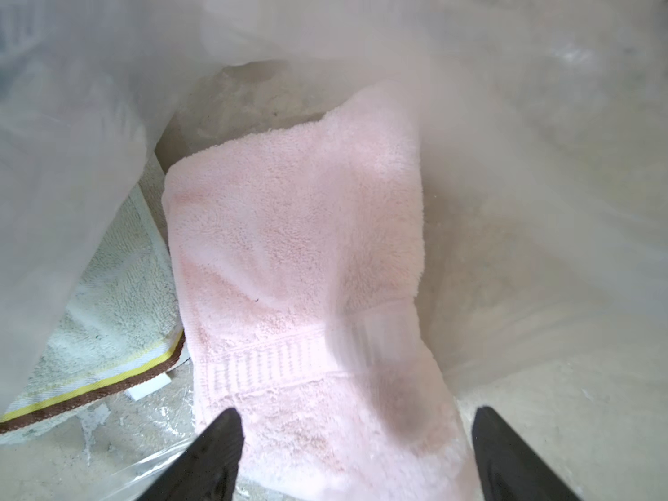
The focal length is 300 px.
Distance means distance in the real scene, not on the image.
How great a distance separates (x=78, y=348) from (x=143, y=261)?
0.212ft

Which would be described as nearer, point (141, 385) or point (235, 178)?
point (235, 178)

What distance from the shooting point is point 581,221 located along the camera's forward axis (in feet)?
0.559

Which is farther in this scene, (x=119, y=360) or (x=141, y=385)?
(x=141, y=385)

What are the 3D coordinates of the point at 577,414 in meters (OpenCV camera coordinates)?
(0.146, 0.091, 0.169)

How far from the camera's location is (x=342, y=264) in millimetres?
143

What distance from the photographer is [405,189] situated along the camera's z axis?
0.142m

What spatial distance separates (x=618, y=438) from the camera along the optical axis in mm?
164

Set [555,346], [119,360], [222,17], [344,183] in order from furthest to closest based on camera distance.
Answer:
[222,17] > [119,360] > [555,346] > [344,183]

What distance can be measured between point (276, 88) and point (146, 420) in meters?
0.237

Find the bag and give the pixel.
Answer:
(28, 146)

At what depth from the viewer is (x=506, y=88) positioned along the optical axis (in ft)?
0.589

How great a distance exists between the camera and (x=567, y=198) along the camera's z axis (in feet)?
0.565

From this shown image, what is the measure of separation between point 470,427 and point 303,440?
103mm

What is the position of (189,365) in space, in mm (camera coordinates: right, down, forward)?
(-100, 76, 220)

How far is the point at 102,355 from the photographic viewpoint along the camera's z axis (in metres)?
0.197

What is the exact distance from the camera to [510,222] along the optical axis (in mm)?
178

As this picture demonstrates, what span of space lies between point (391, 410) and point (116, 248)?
0.182m
